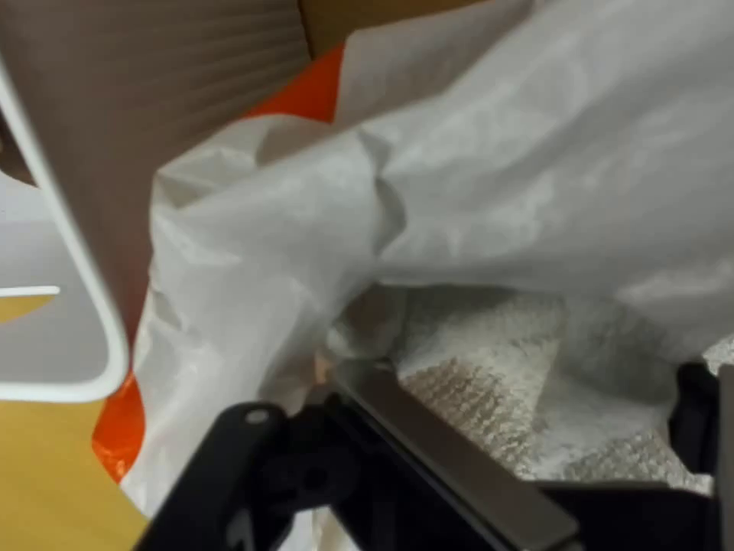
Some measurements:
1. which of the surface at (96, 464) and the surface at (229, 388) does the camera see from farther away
the surface at (96, 464)
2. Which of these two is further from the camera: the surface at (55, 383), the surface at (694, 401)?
the surface at (55, 383)
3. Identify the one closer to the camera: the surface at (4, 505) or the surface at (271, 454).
the surface at (271, 454)
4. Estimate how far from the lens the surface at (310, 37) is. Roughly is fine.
around 26 cm
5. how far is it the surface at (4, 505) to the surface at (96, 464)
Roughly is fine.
around 19 cm
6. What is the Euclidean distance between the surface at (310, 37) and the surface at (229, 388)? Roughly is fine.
around 18 cm
